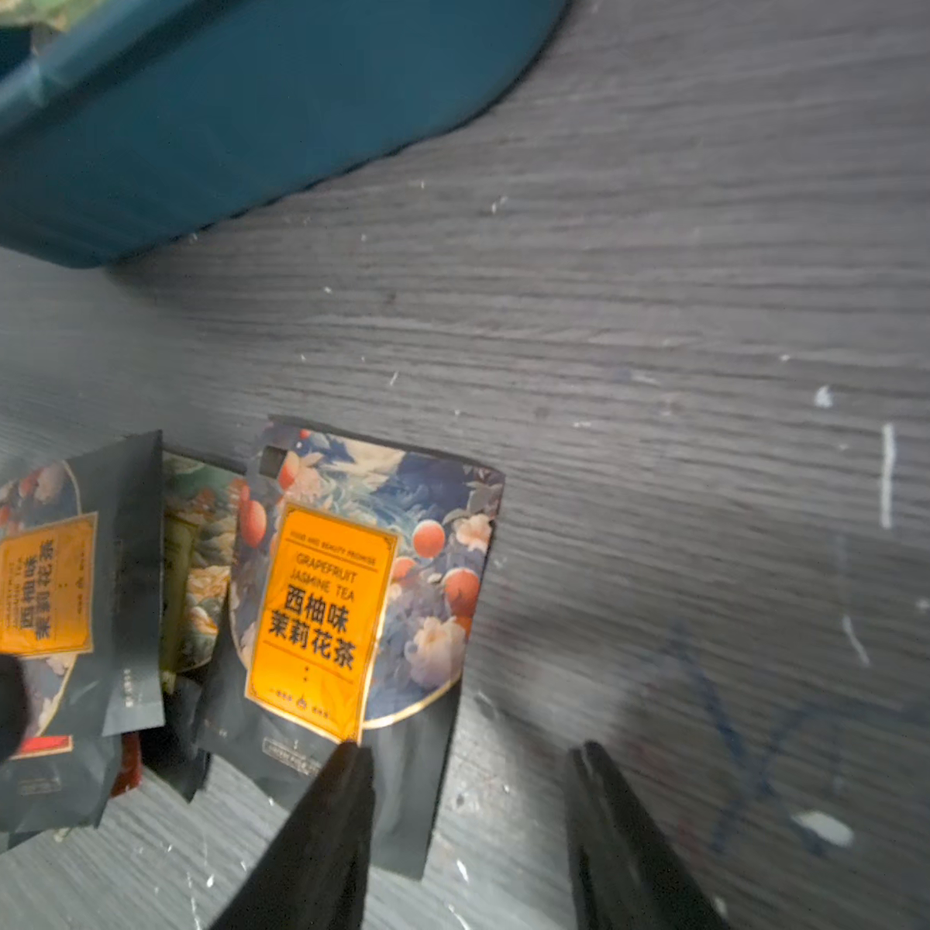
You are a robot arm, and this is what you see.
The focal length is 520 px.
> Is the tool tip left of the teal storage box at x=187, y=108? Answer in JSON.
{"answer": false}
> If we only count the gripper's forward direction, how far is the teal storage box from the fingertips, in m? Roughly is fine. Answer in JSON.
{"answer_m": 0.07}
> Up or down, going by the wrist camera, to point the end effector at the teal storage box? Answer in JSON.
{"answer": "up"}
